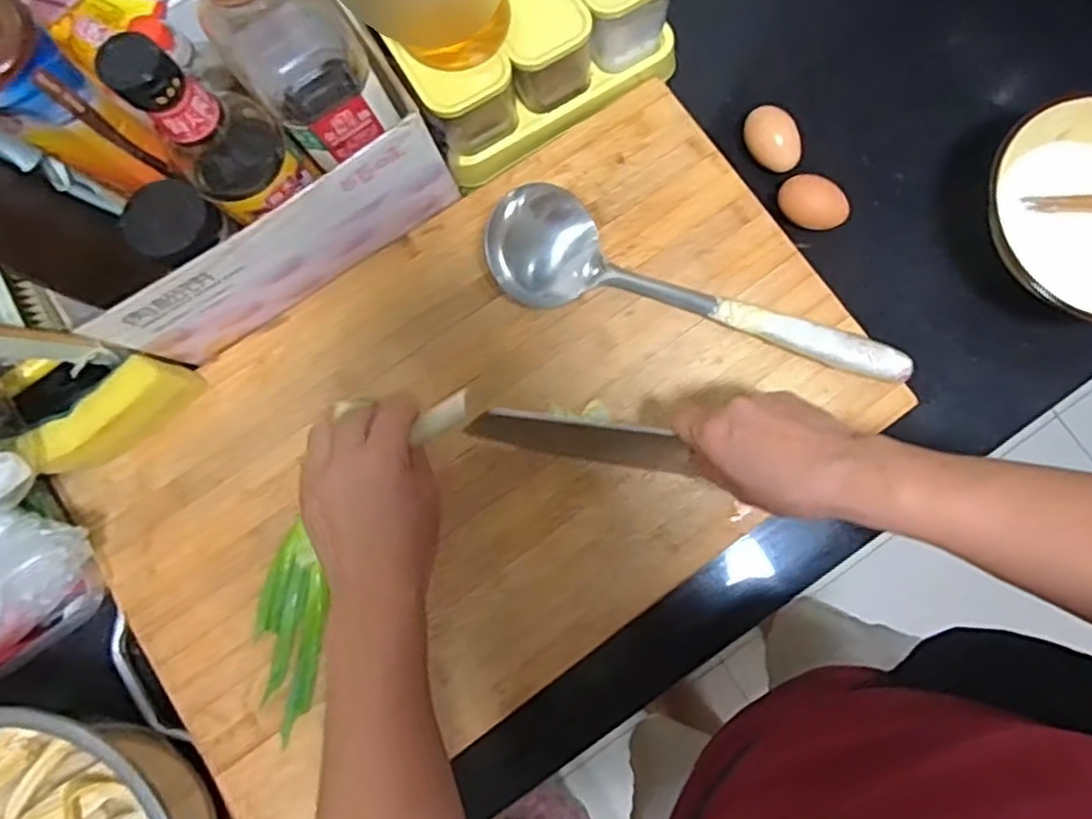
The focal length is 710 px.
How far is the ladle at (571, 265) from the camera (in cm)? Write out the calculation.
Edge pixels: (511, 192), (905, 383)
Physical span ≈ 32.8 cm
Apparent span = √((905 − 511)² + (383 − 192)²) = 438 px
Depth = focal length × physical span ÷ apparent span = 710 × 32.8 ÷ 438 = 53.2 cm
